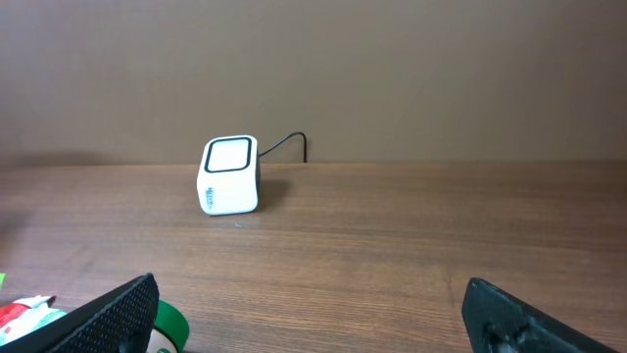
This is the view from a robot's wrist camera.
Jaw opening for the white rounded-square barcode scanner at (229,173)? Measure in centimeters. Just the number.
9.4
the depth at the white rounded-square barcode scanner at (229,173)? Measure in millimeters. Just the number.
484
